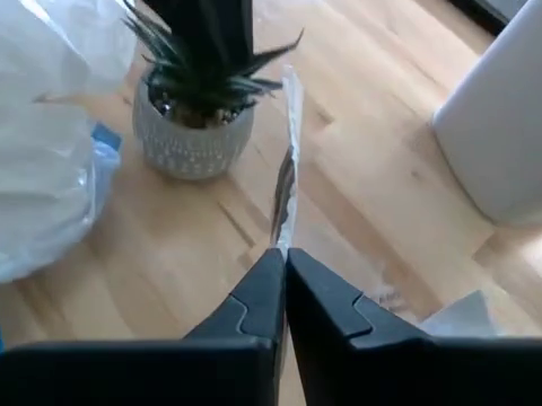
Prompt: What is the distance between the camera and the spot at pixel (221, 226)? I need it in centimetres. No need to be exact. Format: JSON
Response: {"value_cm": 29}

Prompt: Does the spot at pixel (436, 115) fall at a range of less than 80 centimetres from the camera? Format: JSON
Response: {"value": true}

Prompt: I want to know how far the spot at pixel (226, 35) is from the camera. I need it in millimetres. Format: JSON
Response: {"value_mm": 215}

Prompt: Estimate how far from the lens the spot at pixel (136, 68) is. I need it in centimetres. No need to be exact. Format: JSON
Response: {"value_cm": 34}

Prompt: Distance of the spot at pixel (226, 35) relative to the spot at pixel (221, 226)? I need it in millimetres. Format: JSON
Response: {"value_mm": 141}

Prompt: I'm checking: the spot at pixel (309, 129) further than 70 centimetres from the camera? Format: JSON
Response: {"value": false}

